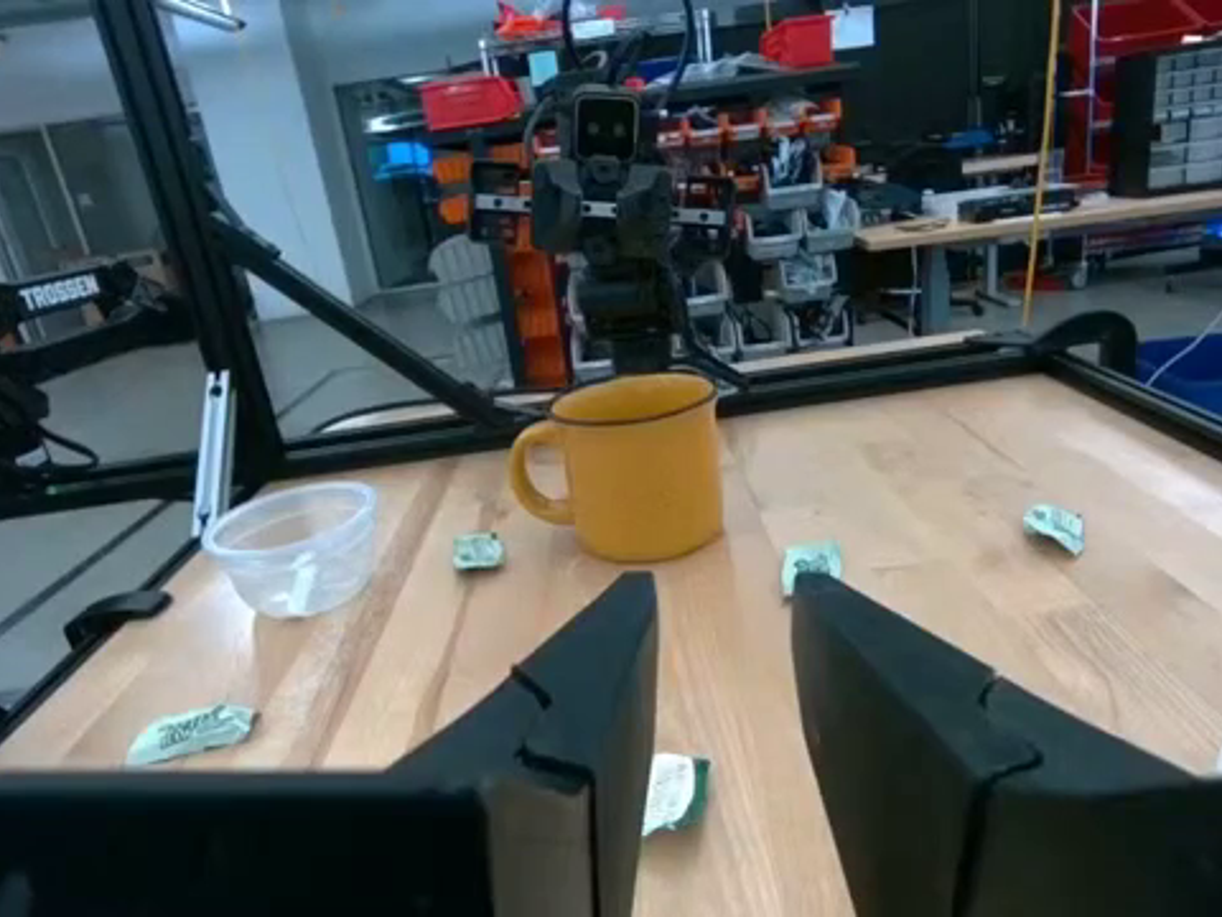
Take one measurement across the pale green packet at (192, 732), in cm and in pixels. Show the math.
Real size ≈ 5.9 cm
Edge pixels: (130, 747), (256, 717)
Size in pixels = √((256 − 130)² + (747 − 717)²) = 130 px
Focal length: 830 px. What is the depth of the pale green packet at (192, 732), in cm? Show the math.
Depth = focal length × real size / size in pixels = 830 × 5.9 / 130 = 37.7 cm
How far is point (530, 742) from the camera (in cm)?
6.3
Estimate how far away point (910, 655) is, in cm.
8.0
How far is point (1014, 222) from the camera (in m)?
2.10
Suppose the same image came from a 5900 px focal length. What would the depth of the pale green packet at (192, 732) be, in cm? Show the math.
Depth = focal length × real size / size in pixels = 5900 × 5.9 / 130 = 267.8 cm
